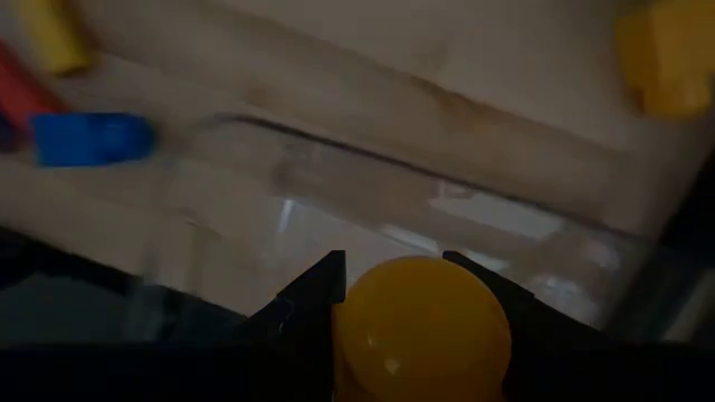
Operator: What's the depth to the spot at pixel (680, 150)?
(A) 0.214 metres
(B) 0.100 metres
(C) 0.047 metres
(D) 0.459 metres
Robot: A
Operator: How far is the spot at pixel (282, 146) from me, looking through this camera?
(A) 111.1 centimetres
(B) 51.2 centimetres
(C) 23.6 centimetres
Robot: C
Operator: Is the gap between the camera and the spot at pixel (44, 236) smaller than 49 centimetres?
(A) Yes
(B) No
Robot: A
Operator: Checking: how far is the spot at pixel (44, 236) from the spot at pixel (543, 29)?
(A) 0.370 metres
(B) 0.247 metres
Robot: A
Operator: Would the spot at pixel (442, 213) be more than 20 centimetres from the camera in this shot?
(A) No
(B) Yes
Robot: B
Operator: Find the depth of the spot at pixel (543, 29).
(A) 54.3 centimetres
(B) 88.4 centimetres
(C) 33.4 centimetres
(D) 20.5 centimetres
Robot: D
